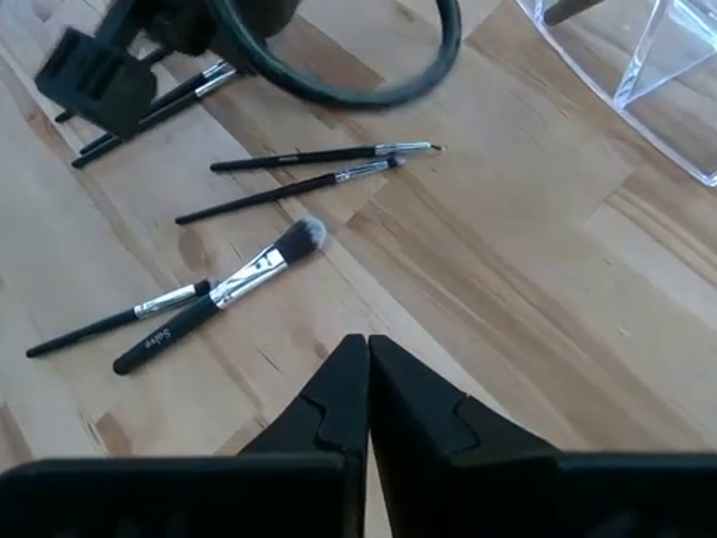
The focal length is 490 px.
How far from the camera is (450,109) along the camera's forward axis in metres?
0.27

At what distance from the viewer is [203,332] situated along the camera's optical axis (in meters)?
0.27

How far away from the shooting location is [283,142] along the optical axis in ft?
0.96

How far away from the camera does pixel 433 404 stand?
0.241ft

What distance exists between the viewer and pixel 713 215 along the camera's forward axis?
229 millimetres

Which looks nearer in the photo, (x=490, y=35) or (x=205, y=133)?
(x=490, y=35)

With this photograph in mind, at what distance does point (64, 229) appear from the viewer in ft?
1.03

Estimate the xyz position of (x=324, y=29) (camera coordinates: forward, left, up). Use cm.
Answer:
(30.7, 2.2, 15.3)

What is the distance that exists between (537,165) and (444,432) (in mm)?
218

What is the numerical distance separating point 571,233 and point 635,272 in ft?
0.11

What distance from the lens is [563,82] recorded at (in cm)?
26.2

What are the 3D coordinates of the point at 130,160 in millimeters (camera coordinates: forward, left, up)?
(317, 154, 73)

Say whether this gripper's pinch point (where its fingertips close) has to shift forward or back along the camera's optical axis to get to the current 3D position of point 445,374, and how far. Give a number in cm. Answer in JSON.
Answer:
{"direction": "forward", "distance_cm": 12.8}

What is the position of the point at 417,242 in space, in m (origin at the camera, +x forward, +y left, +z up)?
(0.257, -0.030, 0.014)

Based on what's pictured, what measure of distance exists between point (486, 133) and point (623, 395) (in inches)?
5.67

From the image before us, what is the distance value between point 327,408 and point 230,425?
0.20 m

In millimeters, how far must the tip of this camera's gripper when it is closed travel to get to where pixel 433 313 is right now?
141

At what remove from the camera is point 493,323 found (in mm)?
238

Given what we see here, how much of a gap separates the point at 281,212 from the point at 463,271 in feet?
0.35

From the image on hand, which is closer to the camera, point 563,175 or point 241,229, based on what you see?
point 563,175

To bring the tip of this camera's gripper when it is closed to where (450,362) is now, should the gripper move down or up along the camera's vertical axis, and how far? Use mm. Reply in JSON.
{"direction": "down", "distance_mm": 27}

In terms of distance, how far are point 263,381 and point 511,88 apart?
8.16 inches

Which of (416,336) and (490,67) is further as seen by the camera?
(490,67)

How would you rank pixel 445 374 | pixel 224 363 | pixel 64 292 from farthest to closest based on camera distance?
1. pixel 64 292
2. pixel 224 363
3. pixel 445 374

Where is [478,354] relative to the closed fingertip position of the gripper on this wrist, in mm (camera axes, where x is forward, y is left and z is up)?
(126, -54, -22)

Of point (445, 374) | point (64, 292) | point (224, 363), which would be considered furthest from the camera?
point (64, 292)

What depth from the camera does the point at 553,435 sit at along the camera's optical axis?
220 millimetres
